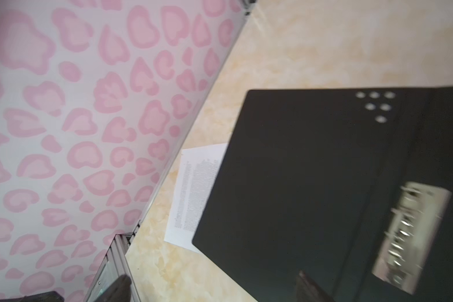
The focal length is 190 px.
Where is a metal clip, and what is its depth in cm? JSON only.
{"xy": [419, 210], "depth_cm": 19.5}
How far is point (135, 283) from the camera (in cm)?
48.0
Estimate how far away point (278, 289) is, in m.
0.264
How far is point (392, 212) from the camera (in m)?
0.209
